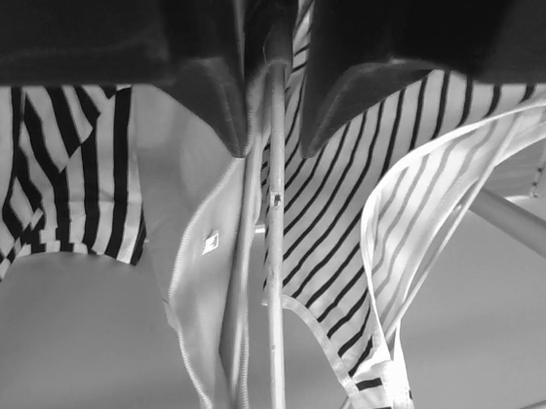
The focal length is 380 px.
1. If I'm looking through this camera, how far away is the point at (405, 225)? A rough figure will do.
295 mm.
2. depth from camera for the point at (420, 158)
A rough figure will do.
264 mm.
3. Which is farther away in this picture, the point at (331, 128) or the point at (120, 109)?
The point at (120, 109).
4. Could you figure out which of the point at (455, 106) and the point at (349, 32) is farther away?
The point at (455, 106).
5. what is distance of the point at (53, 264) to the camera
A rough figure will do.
505 mm.
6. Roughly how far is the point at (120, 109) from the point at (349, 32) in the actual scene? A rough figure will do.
442 mm.
